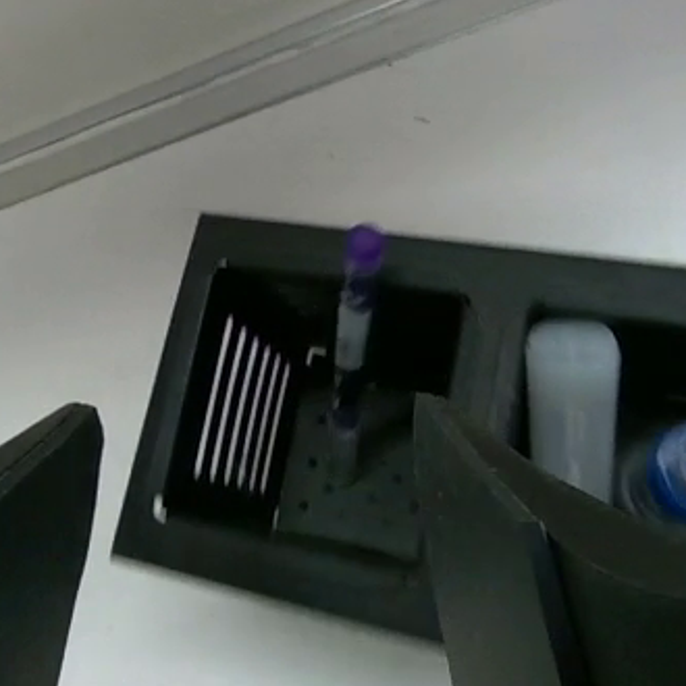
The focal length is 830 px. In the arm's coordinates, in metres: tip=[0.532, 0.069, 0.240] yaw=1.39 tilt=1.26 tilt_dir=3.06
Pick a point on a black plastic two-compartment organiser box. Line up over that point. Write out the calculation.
Black plastic two-compartment organiser box: at (235, 504)
Spot straight below the gripper: (426, 536)
Error right in the picture ≈ -0.054 m
Error up in the picture ≈ 0.005 m
Picture right, in the arm's axes = (cos(yaw), sin(yaw)) = (cos(1.39), sin(1.39)) = (0.180, 0.984)
Picture up, in the arm's axes = (-sin(yaw), cos(yaw)) = (-0.984, 0.180)
Move = error right × picture right + error up × picture up = -0.054 × (0.180, 0.984) + 0.005 × (-0.984, 0.180) = (-0.015, -0.052) m
New position = tip + move = (0.532, 0.069) + (-0.015, -0.052) = (0.517, 0.017) m
Length of the move = √((-0.015)² + (-0.052)²) = 0.054 m
Lined up to begin with (within 0.02 m)? 0.054 ≥ 0.02, so no
